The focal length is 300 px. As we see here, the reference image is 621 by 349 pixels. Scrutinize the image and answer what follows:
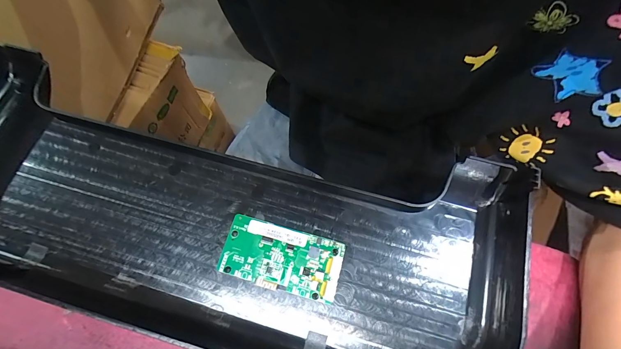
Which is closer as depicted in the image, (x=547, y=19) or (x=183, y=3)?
(x=547, y=19)

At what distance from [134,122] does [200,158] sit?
0.404 meters

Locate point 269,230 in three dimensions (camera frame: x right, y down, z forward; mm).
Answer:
(-34, 46, 248)

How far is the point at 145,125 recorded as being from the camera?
0.611 metres

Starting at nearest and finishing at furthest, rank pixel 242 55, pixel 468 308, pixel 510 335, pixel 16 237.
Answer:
pixel 510 335
pixel 468 308
pixel 16 237
pixel 242 55

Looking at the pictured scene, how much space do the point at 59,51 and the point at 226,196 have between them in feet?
1.229

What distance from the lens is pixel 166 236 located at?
252 mm

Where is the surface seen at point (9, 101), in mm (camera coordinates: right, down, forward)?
(-291, -71, 291)

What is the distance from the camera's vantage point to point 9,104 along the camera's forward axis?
0.292 meters

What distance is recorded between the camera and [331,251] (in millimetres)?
242

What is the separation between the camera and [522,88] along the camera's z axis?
9.80 inches

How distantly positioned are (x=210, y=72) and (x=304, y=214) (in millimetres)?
1225

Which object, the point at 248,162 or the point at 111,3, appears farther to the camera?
the point at 111,3

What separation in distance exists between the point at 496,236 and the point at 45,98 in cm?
41.9

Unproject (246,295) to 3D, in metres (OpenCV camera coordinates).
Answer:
(-0.050, 0.094, 0.235)

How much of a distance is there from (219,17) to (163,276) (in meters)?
1.325

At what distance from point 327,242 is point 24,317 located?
9.72 inches

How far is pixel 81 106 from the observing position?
48.4 centimetres

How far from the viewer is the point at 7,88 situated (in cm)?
28.7

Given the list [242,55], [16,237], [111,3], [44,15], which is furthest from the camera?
[242,55]

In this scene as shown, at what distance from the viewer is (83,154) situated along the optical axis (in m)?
0.274

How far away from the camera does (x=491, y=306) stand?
0.218 meters

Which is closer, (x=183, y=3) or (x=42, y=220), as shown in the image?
(x=42, y=220)
